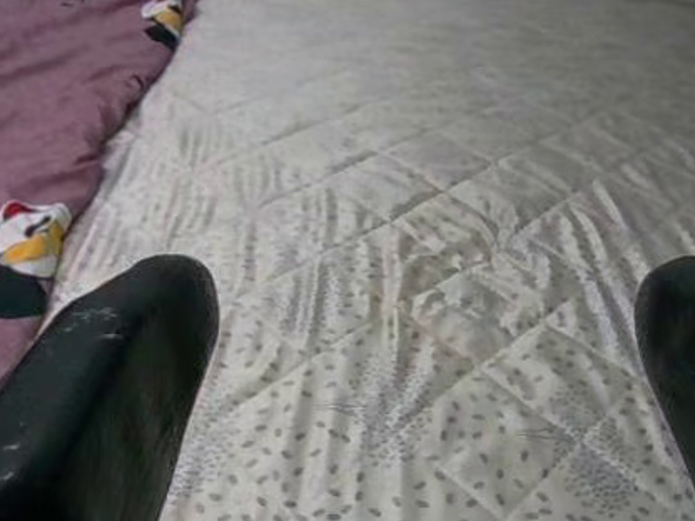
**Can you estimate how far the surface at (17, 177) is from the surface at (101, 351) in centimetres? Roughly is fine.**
66

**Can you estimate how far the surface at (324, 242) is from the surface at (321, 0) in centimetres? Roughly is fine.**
65

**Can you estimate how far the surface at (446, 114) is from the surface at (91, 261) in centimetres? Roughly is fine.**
49

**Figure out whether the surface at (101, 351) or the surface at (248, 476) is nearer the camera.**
surface at (101, 351)

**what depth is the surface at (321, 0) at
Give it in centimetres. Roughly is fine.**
116

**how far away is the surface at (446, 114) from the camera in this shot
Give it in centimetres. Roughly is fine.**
89

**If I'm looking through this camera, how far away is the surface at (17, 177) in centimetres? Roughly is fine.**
66

